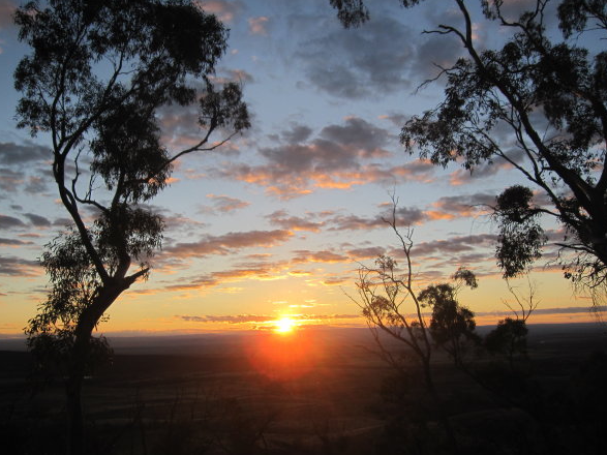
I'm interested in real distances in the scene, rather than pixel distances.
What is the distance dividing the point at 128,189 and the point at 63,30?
514 centimetres

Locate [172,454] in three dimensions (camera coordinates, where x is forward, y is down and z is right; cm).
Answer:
(1320, 656, -380)

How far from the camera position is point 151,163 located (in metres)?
15.5

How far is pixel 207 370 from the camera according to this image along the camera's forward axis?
77956mm

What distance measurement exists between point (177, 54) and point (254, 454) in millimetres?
13841

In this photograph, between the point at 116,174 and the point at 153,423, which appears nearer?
the point at 116,174

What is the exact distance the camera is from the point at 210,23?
15.6 m

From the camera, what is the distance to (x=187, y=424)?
1296 centimetres

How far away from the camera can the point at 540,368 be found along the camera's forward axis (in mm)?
65218

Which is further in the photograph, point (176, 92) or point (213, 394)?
point (213, 394)

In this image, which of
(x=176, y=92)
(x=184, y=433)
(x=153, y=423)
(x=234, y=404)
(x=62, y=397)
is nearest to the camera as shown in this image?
(x=184, y=433)

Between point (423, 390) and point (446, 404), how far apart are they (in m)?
4.59

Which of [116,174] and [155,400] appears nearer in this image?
[116,174]

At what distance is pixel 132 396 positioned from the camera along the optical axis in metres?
47.0

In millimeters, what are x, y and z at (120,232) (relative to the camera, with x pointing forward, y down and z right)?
(13972, 142, -5619)

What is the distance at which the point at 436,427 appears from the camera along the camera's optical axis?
23890mm

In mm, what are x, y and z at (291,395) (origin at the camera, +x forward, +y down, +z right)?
(45112, 16577, -1230)

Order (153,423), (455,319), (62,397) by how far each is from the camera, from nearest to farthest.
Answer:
(153,423)
(455,319)
(62,397)

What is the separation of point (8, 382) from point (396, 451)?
6338 cm

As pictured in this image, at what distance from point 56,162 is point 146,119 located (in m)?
3.55

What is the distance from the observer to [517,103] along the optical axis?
36.0 feet

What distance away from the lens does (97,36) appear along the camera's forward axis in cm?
1417

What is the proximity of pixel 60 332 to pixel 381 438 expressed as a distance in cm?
1508
